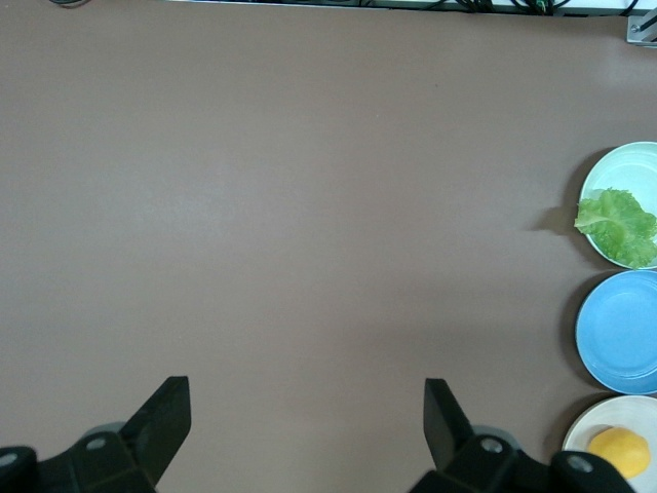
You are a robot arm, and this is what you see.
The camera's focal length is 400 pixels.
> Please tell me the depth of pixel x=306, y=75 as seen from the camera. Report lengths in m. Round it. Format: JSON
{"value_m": 0.63}
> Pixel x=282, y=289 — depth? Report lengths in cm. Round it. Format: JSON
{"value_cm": 64}
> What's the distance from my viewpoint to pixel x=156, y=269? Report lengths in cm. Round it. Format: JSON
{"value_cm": 63}
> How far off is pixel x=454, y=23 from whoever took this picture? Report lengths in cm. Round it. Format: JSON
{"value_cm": 63}
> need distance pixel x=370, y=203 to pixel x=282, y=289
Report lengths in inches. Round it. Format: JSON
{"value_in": 8}
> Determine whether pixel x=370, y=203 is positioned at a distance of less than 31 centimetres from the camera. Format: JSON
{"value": false}
